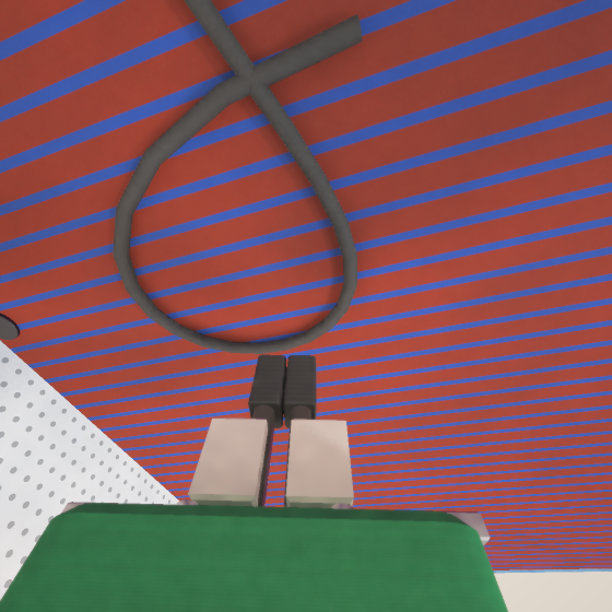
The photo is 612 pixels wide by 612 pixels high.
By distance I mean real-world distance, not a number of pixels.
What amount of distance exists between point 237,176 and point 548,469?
299mm

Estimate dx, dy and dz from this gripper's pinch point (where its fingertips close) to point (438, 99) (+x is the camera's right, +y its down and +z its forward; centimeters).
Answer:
(5.3, -9.7, -2.3)

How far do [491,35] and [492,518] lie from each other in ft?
1.188

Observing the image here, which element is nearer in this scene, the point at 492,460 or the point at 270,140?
the point at 270,140

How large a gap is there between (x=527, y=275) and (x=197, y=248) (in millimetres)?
154

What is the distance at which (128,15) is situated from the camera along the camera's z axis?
3.67 inches

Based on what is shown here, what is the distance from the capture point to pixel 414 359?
0.169m

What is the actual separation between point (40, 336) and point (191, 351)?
0.297ft

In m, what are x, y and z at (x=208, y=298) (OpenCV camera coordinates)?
(-0.051, -0.004, 0.153)

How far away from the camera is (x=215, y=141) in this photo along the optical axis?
112 mm

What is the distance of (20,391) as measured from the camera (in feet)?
1.079

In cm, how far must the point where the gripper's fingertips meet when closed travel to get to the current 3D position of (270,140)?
9.0

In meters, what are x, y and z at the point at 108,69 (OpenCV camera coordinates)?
(-0.068, -0.082, 0.101)

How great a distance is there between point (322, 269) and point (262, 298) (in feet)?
0.116

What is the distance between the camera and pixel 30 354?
0.608ft

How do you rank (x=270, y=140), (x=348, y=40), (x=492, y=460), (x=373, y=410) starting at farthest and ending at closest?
(x=492, y=460) > (x=373, y=410) > (x=270, y=140) > (x=348, y=40)

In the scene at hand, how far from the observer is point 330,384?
18.5cm

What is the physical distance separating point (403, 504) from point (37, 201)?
34.2cm

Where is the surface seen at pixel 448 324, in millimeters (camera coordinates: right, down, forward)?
(75, 9, 154)

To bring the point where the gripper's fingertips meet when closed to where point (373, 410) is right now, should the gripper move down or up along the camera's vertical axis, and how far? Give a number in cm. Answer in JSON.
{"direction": "down", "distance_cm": 4.4}

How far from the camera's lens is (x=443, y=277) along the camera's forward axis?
0.139 meters

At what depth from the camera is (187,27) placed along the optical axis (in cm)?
9.4

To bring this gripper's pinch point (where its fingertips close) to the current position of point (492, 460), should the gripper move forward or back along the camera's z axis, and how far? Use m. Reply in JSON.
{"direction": "forward", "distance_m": 0.100}

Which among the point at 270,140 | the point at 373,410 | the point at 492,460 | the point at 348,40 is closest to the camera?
the point at 348,40

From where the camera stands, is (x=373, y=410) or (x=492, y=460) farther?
(x=492, y=460)

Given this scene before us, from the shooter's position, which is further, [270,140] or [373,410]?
[373,410]

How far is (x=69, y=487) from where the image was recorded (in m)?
0.358
